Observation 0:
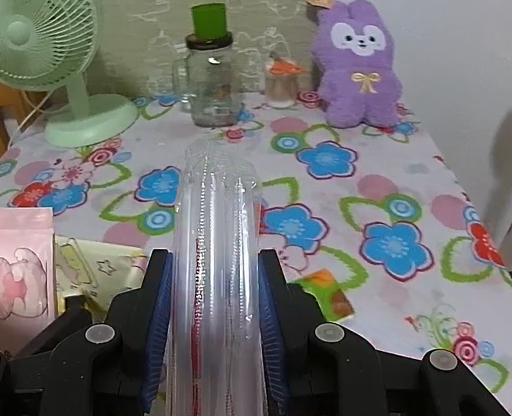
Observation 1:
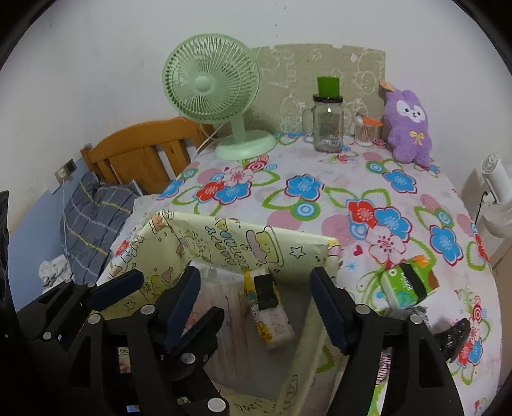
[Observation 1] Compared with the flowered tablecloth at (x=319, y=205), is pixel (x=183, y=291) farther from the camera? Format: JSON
{"answer": false}
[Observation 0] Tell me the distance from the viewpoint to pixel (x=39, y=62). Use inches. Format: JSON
{"answer_in": 17}
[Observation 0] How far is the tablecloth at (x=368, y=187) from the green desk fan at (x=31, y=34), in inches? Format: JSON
{"answer_in": 19}
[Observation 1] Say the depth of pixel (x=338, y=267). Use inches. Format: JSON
{"answer_in": 5}
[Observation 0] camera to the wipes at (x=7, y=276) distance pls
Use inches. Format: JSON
{"answer_in": 5}
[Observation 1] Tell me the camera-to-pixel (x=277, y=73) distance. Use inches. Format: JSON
{"answer_in": 18}
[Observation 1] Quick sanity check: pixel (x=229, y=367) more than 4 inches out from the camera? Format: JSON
{"answer": true}
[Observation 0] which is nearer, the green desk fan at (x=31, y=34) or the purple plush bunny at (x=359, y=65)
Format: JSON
{"answer": "green desk fan"}
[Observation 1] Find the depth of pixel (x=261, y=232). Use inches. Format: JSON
{"answer_in": 7}
